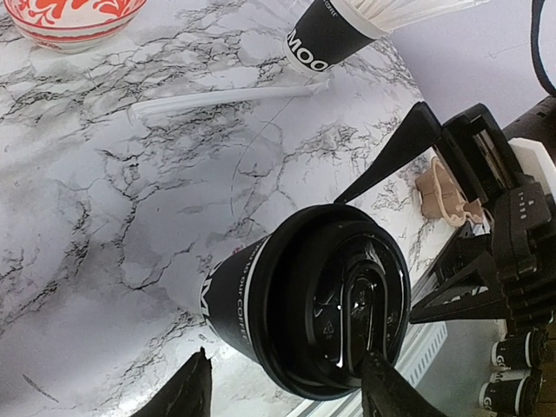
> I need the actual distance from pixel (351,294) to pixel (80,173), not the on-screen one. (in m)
About 0.185 metres.
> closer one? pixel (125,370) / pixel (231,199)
It looks like pixel (125,370) is nearer.
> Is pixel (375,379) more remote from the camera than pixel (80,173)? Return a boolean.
False
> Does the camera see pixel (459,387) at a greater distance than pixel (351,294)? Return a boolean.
True
